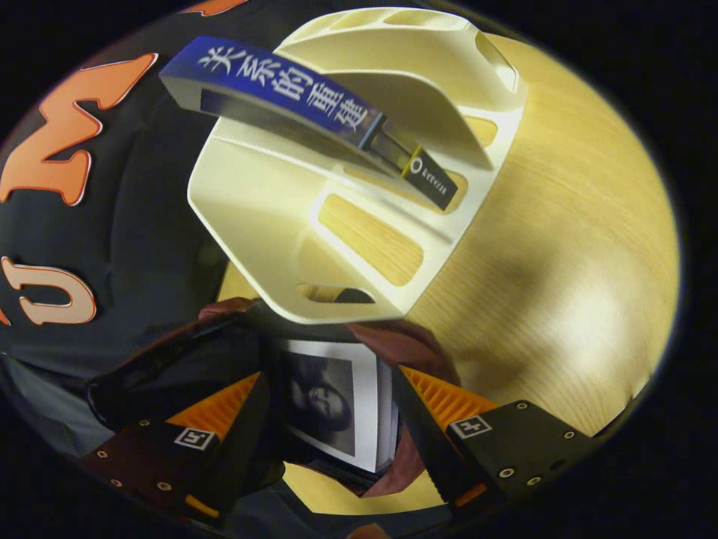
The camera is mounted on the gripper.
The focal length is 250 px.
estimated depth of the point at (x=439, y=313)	8.0 inches
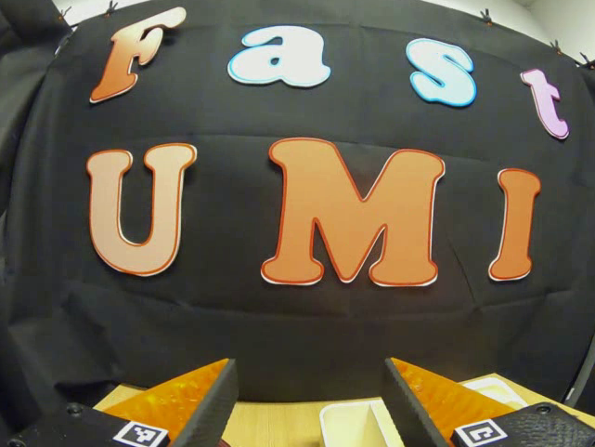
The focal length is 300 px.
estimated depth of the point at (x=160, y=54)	23.0 inches
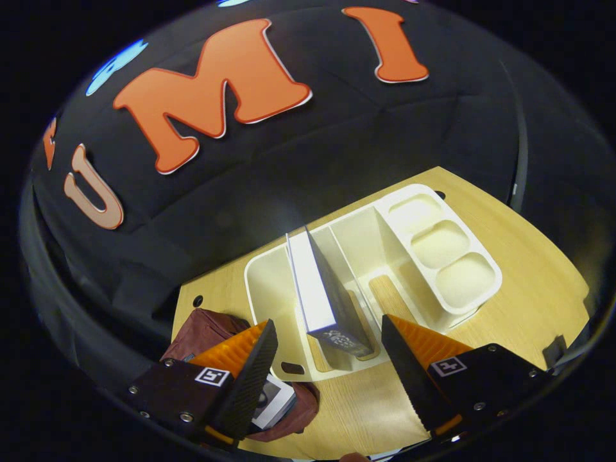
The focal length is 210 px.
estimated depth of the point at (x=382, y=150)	19.1 inches
